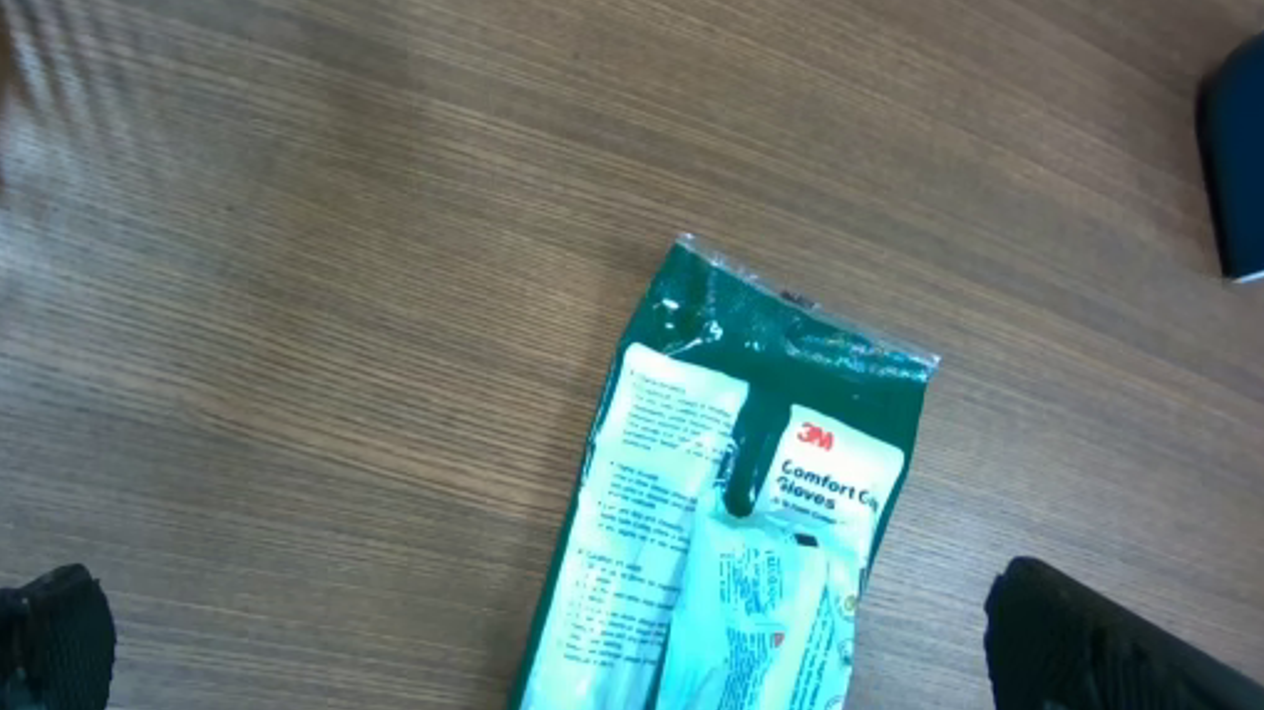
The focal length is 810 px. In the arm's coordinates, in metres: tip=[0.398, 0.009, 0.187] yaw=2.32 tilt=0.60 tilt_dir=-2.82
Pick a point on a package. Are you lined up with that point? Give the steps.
Package: pixel (761, 400)
Going straight down, the gripper lands at: (412, 461)
Offset right in the image ≈ 0.132 m
Offset up in the image ≈ 0.023 m
Image right, in the arm's axes = (cos(yaw), sin(yaw)) = (cos(2.32), sin(2.32)) = (-0.681, 0.732)
Image up, in the arm's axes = (-sin(yaw), cos(yaw)) = (-0.732, -0.681)
Move = offset right × image right + offset up × image up = 0.132 × (-0.681, 0.732) + 0.023 × (-0.732, -0.681) = (-0.107, 0.081) m
New position = tip + move = (0.398, 0.009) + (-0.107, 0.081) = (0.291, 0.090) m
Length of the move = √((-0.107)² + 0.081²) = 0.134 m
Lined up (within 0.02 m)? 0.134 ≥ 0.02, so no
